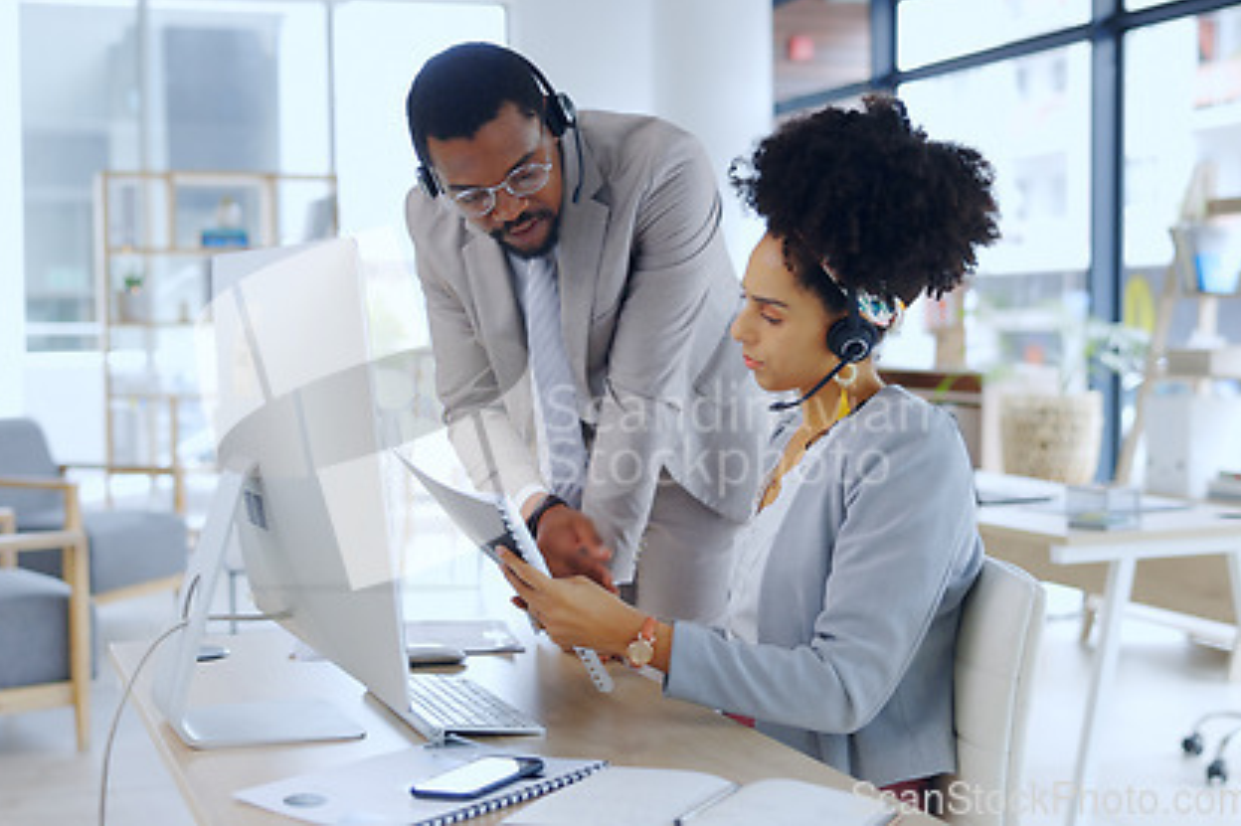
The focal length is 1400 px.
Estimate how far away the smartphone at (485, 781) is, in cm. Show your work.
Edge pixels: (418, 798), (536, 757)
True span across the view ≈ 11.1 cm
Span in the image = sqrt((536 - 418)^2 + (798 - 757)^2) = 125 px
Depth = focal length * true span / span in the image = 1400 * 11.1 / 125 = 124.3 cm
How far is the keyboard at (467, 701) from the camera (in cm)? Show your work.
Edge pixels: (411, 711), (531, 717)
True span across the view ≈ 12.8 cm
Span in the image = sqrt((531 - 411)^2 + (717 - 711)^2) = 120 px
Depth = focal length * true span / span in the image = 1400 * 12.8 / 120 = 149.3 cm
